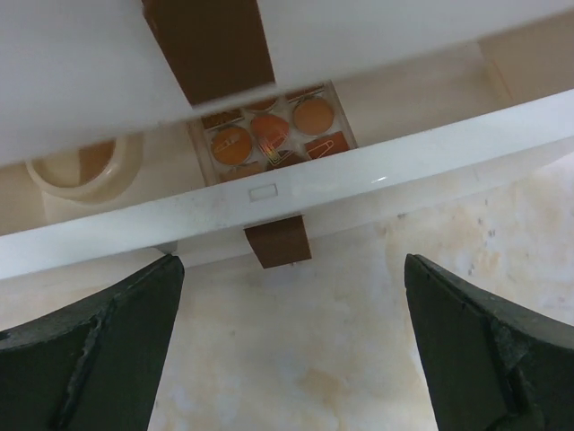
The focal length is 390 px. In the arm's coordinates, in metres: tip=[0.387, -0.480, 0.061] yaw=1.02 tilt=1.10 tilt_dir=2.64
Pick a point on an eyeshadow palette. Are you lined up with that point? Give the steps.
Eyeshadow palette: pixel (273, 139)
Where the gripper would land if lowered vertically: (299, 273)
Offset right in the picture ≈ -0.007 m
Offset up in the picture ≈ 0.049 m
Picture right, in the arm's axes = (cos(yaw), sin(yaw)) = (cos(1.02), sin(1.02)) = (0.523, 0.852)
Picture up, in the arm's axes = (-sin(yaw), cos(yaw)) = (-0.852, 0.523)
Move = offset right × picture right + offset up × picture up = -0.007 × (0.523, 0.852) + 0.049 × (-0.852, 0.523) = (-0.045, 0.020) m
Goal = tip + move = (0.387, -0.480) + (-0.045, 0.020) = (0.342, -0.460) m
Distance to move = √((-0.045)² + 0.020²) = 0.049 m
Lined up (within 0.02 m)? 0.049 ≥ 0.02, so no
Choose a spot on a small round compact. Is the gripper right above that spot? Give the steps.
Small round compact: pixel (83, 166)
Where the gripper would land if lowered vertically: (299, 273)
Offset right in the picture ≈ -0.097 m
Offset up in the picture ≈ 0.047 m
Picture right, in the arm's axes = (cos(yaw), sin(yaw)) = (cos(1.02), sin(1.02)) = (0.523, 0.852)
Picture up, in the arm's axes = (-sin(yaw), cos(yaw)) = (-0.852, 0.523)
Move = offset right × picture right + offset up × picture up = -0.097 × (0.523, 0.852) + 0.047 × (-0.852, 0.523) = (-0.091, -0.058) m
Goal = tip + move = (0.387, -0.480) + (-0.091, -0.058) = (0.296, -0.538) m
Distance to move = √((-0.091)² + (-0.058)²) = 0.108 m
Lined up (within 0.02 m)? 0.108 ≥ 0.02, so no
